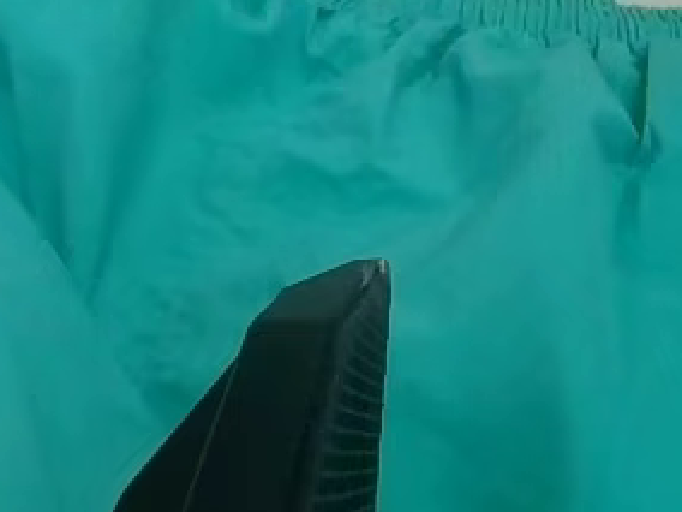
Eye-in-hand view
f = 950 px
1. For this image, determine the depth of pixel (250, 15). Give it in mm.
Approx. 239 mm
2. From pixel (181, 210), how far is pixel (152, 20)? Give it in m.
Approx. 0.048 m
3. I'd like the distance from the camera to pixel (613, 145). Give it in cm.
Approx. 19.1 cm
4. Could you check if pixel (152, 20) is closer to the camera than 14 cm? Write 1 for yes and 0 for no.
0
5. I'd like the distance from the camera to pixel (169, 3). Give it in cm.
Approx. 23.1 cm
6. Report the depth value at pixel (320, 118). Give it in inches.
Approx. 8.8 in
